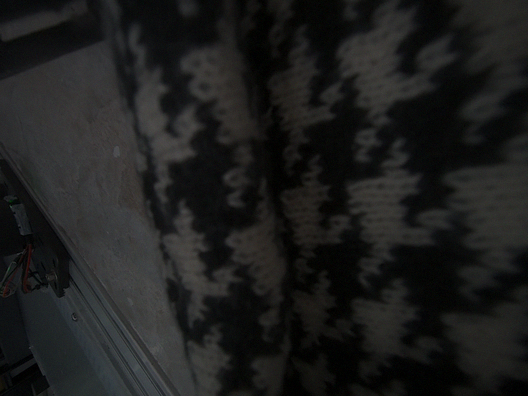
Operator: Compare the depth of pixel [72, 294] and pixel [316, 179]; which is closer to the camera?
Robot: Pixel [316, 179].
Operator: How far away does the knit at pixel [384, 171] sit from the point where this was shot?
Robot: 6.2 cm.
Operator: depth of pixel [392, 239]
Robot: 6.6 cm.
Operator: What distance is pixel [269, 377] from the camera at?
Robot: 5.9 cm.
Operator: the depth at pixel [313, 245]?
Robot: 7.9 cm.
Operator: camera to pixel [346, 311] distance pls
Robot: 7.8 cm.
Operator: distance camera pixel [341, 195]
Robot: 7.0 cm.
